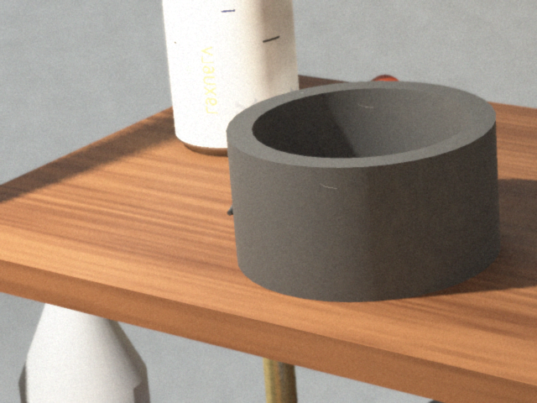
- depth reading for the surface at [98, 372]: 0.89 m.
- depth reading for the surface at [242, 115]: 0.70 m.
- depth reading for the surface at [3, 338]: 3.28 m.
